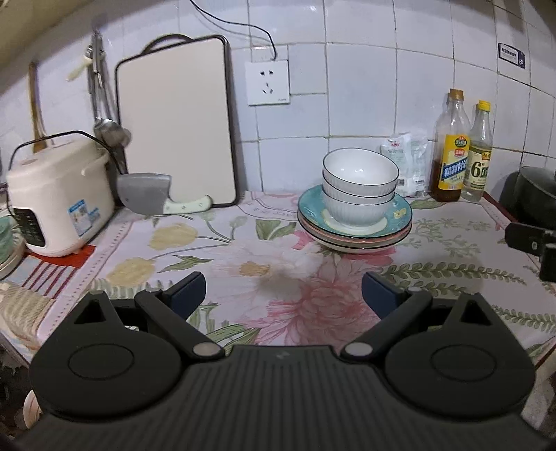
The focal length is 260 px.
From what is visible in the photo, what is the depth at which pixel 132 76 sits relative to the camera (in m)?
0.451

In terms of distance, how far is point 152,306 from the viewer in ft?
0.266

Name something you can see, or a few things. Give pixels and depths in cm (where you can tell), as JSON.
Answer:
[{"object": "leaning cutting board", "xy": [177, 121], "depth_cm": 49.2}, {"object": "rice cooker", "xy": [56, 194]}, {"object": "cleaver", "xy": [152, 194], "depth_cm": 54.2}]

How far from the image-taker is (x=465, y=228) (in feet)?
1.402

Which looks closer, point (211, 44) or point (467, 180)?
point (211, 44)

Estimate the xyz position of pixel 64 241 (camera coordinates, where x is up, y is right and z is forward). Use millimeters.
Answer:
(-54, -440, 388)

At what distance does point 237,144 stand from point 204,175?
0.331ft

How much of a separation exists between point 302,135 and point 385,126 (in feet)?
0.614

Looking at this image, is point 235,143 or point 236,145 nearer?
point 235,143

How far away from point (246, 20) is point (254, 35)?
0.129 feet

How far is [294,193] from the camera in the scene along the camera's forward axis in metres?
0.590

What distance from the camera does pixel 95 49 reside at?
0.396 meters

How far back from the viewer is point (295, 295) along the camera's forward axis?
1.087 feet

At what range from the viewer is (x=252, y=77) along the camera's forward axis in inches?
18.58

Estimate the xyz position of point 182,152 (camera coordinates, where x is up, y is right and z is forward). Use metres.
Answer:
(0.135, -0.210, 0.517)

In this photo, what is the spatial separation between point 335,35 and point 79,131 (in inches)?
22.57

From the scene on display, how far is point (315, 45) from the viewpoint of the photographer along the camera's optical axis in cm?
43.8

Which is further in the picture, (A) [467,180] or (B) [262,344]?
(A) [467,180]
